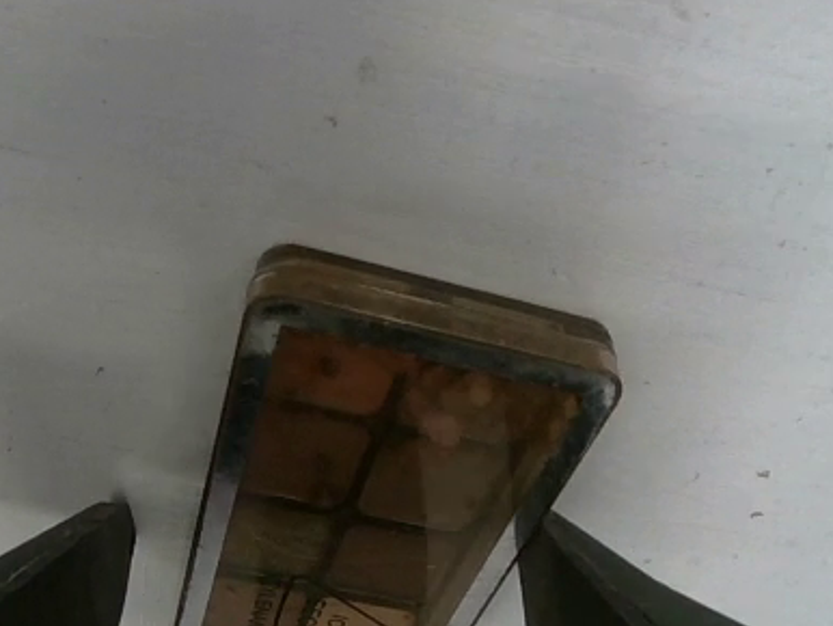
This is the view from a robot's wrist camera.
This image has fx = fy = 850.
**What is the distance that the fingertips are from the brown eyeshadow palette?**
0.018 meters

